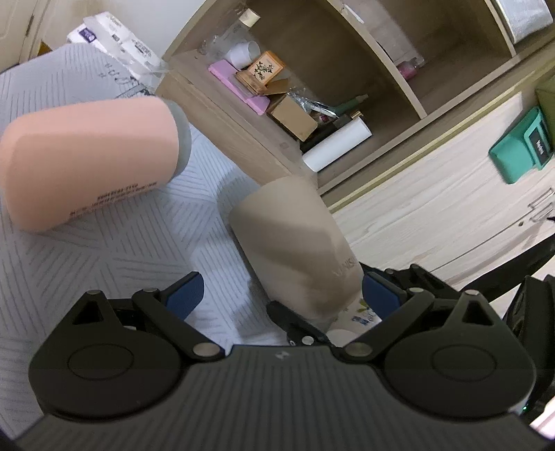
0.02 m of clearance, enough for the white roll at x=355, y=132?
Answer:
No.
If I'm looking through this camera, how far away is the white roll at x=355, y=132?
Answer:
About 0.573 m.
